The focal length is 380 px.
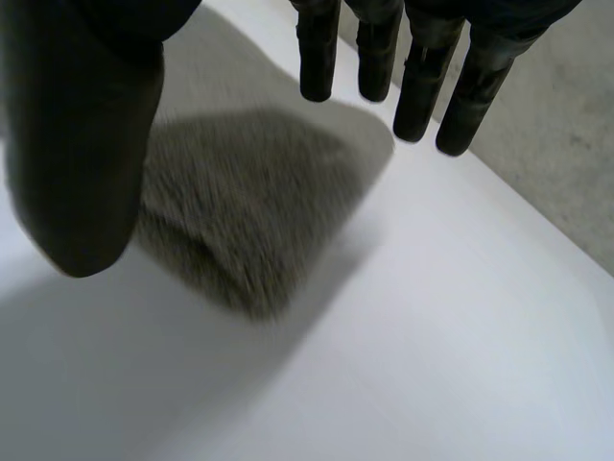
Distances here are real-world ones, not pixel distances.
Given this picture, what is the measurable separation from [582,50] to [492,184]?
206 millimetres

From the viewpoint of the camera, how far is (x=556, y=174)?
567mm

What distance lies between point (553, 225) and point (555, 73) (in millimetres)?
224

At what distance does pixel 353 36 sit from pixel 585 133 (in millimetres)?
381

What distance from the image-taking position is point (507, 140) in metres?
0.581

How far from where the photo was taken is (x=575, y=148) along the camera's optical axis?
21.44 inches

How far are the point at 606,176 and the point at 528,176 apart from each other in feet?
0.323

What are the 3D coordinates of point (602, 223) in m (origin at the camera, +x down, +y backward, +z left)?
(-0.006, -0.563, -0.449)

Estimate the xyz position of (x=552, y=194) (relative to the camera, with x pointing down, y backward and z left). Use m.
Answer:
(-0.051, -0.579, -0.384)

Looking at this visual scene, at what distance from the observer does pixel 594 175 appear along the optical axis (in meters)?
0.546

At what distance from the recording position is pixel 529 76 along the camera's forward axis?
539 mm

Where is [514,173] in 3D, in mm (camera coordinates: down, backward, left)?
(-85, -593, -333)

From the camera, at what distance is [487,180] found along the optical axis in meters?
0.559

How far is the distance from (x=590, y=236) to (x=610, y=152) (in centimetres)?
13.0

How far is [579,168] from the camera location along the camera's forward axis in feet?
1.807

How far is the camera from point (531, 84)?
54.2 cm

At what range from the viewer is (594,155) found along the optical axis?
0.537 m

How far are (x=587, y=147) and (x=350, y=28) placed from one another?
0.406 metres
